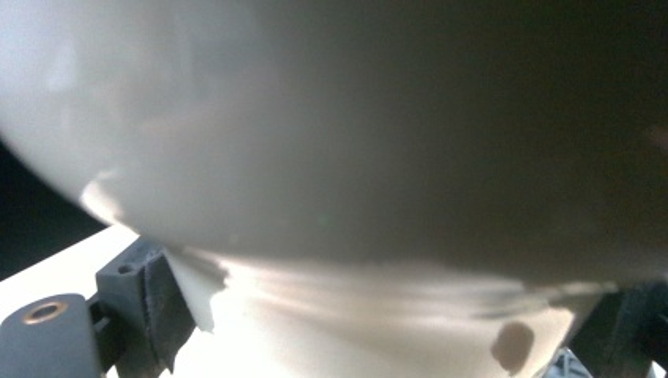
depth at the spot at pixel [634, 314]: 6.4 centimeters.
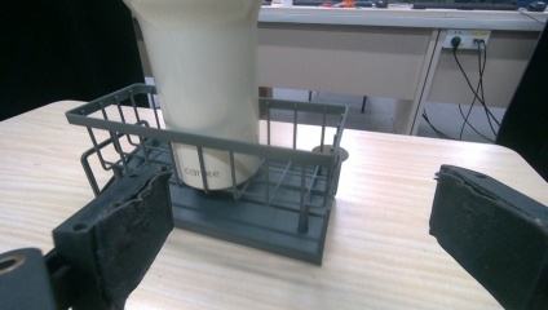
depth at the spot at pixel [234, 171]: 21.4 centimeters.
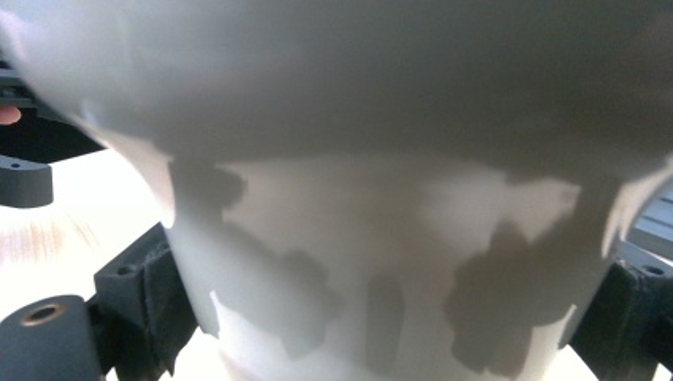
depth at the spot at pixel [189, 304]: 7.8 centimeters.
